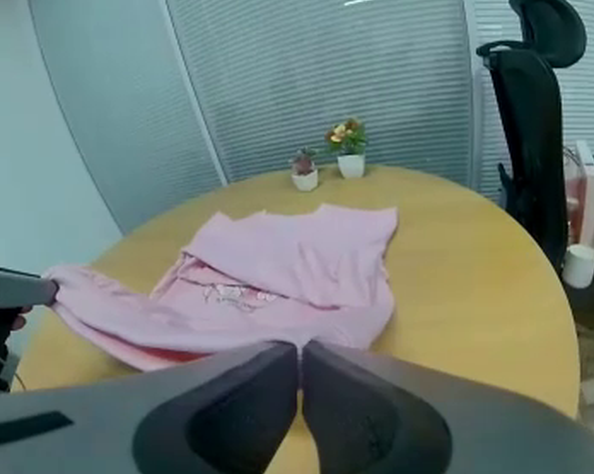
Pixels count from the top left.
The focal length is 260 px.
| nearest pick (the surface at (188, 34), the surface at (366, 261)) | the surface at (366, 261) |
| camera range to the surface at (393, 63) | 29 inches |
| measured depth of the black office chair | 15 inches |
